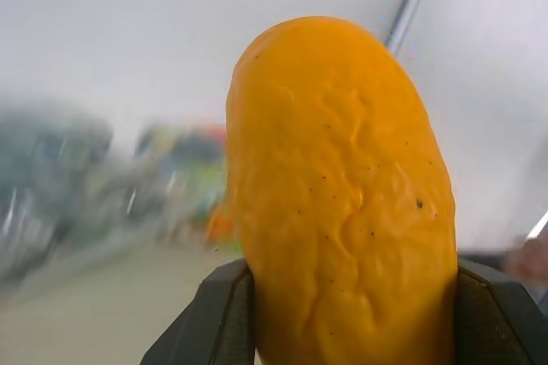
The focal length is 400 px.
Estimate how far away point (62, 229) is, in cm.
30.6
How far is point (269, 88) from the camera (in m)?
0.083
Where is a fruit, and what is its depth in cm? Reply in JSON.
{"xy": [344, 236], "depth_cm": 7.4}
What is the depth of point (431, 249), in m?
0.078
